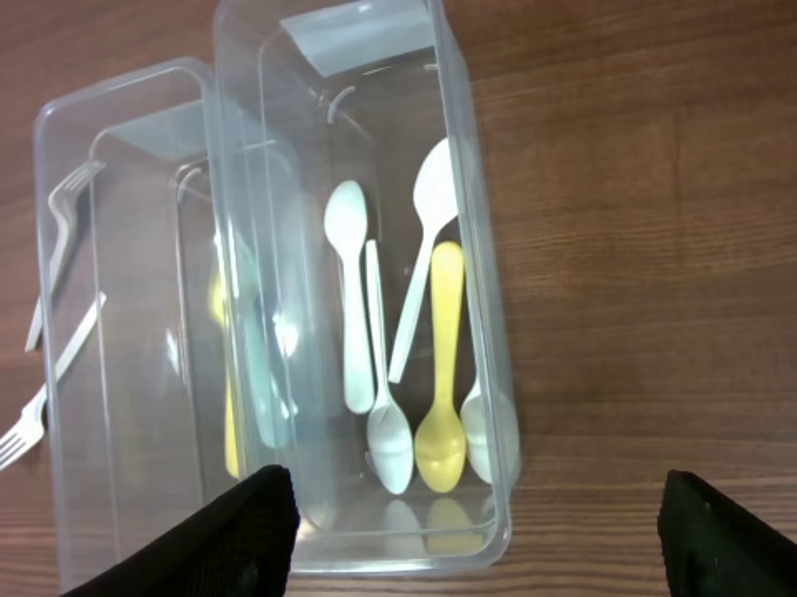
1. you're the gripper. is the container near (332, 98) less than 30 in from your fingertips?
Yes
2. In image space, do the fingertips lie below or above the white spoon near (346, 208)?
In the frame, the fingertips are below the white spoon near (346, 208).
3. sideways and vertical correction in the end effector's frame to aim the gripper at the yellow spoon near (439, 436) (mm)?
In gripper coordinates, pointing the fingers straight at the yellow spoon near (439, 436) calls for a shift of 25 mm left and 151 mm down.
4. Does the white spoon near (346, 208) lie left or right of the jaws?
Relative to the end effector, the white spoon near (346, 208) falls on the left.
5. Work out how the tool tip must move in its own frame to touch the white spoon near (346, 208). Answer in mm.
Measured from the fingertips in the gripper's own frame, the white spoon near (346, 208) lies 93 mm left, 28 mm down and 294 mm forward.
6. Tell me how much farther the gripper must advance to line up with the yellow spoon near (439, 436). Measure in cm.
The yellow spoon near (439, 436) lies ahead of the gripper tips, along the gripper axis, by 20.1 cm.
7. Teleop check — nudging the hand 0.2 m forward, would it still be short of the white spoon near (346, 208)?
Yes
